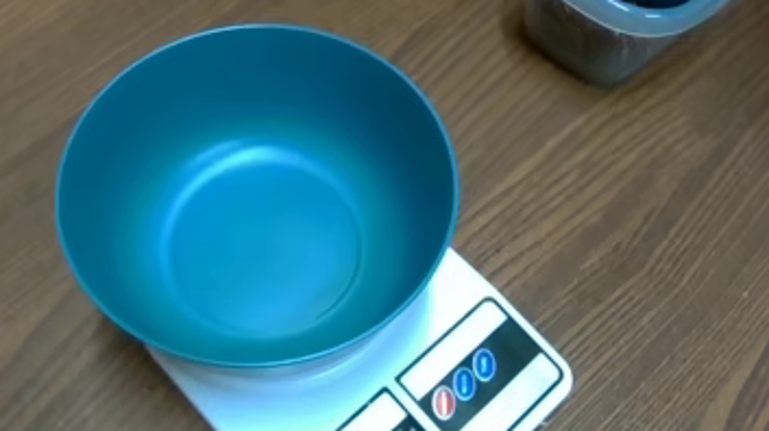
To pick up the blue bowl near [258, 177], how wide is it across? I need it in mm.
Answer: approximately 166 mm
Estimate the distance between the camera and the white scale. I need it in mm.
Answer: approximately 333 mm
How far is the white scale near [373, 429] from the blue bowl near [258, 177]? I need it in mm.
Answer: approximately 142 mm
